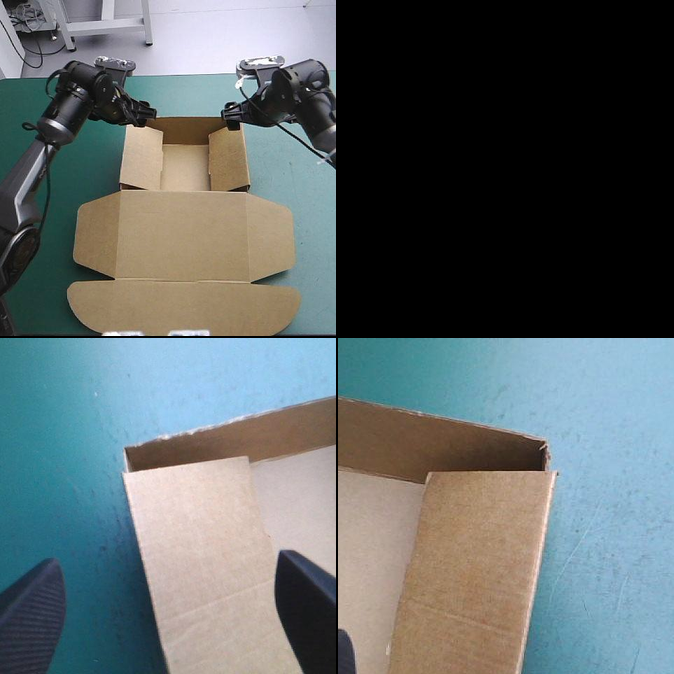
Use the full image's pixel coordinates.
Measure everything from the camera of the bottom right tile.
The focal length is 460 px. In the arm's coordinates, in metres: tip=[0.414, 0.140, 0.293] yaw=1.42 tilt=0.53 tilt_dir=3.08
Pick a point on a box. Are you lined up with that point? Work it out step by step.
Box: pixel (471, 583)
Spot straight below the gripper: (540, 637)
Gap right in the picture ~ -0.035 m
Gap up in the picture ~ 0.029 m
Picture right, in the arm's axes = (cos(yaw), sin(yaw)) = (cos(1.42), sin(1.42)) = (0.150, 0.989)
Picture up, in the arm's axes = (-sin(yaw), cos(yaw)) = (-0.989, 0.150)
Move = gap right * picture right + gap up * picture up = -0.035 * (0.150, 0.989) + 0.029 * (-0.989, 0.150) = (-0.034, -0.030) m
New position = tip + move = (0.414, 0.140) + (-0.034, -0.030) = (0.380, 0.110) m
Length of the move = sqrt((-0.034)**2 + (-0.030)**2) = 0.045 m
Lined up (within 0.02 m)? 0.045 >= 0.02, so no
